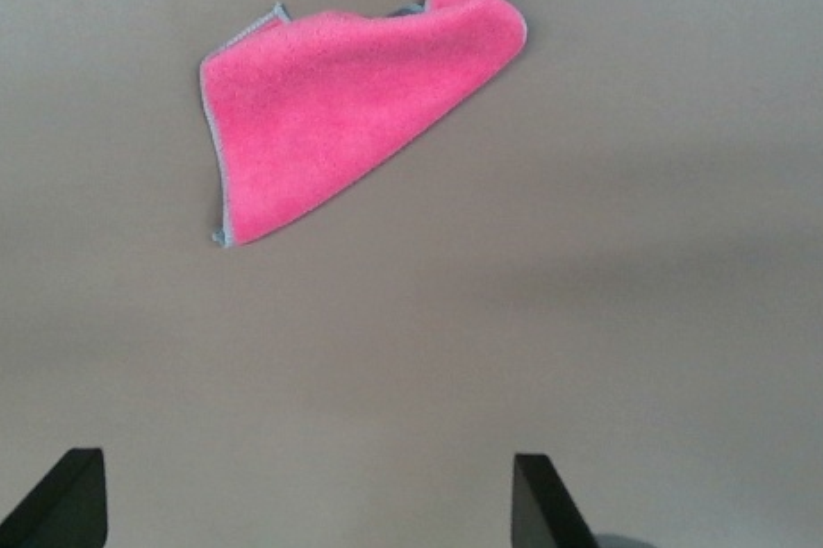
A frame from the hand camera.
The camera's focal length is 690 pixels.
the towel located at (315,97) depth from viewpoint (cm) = 51.2
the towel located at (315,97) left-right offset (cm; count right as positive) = -2.0
